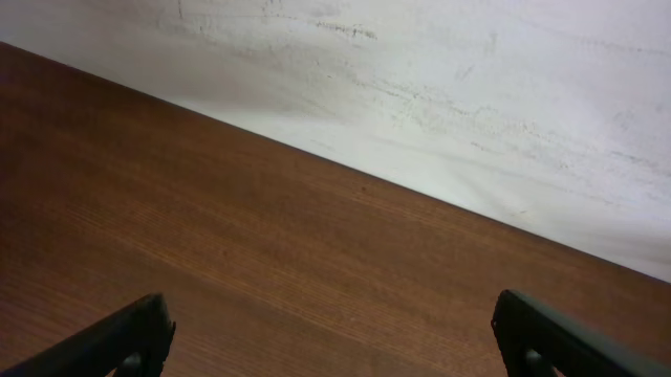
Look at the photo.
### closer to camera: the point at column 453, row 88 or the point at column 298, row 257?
The point at column 453, row 88.

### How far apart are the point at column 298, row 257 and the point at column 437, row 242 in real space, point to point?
5.2 in.

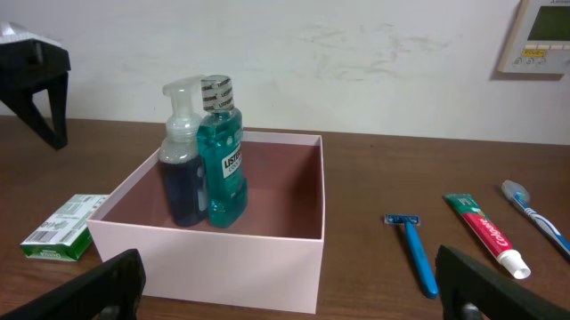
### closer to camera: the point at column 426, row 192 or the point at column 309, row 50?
The point at column 426, row 192.

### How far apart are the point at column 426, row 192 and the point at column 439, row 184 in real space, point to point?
1.5 in.

